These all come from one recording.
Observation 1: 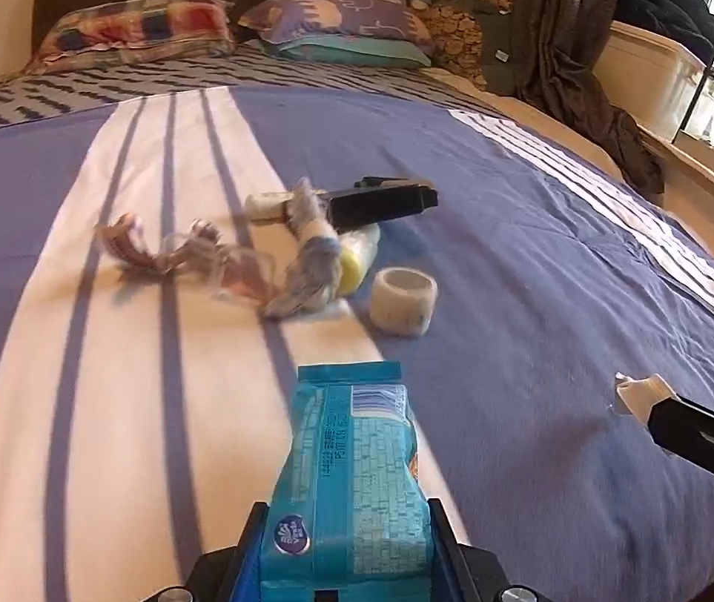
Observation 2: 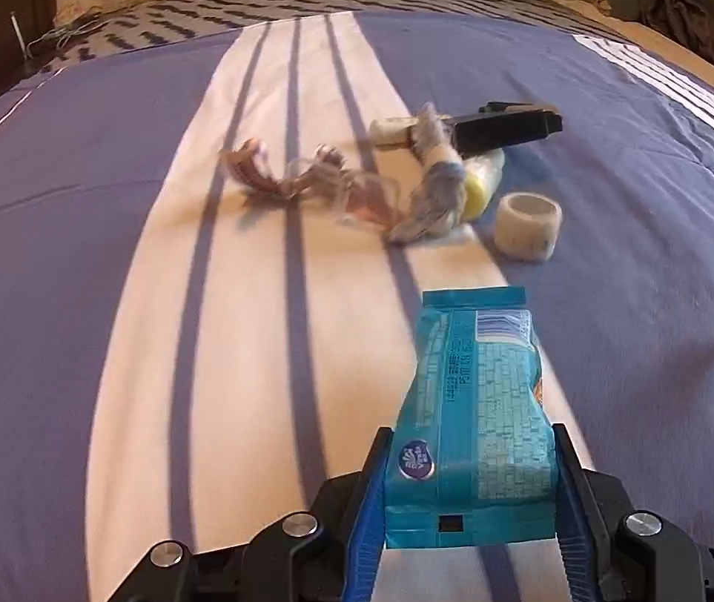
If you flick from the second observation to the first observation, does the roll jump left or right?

Left.

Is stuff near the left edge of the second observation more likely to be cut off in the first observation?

Yes.

